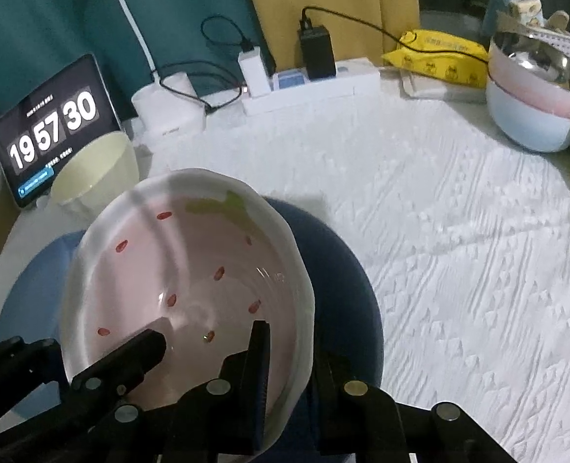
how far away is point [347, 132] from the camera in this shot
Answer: 31.9 cm
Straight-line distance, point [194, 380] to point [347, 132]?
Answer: 28.5 cm
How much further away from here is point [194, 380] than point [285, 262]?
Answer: 3.9 cm
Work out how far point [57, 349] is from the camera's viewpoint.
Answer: 10.8 cm
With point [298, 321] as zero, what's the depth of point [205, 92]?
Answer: 35.6 cm
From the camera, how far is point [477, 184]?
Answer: 23.5 cm
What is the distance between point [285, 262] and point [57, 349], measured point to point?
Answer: 12.0 cm
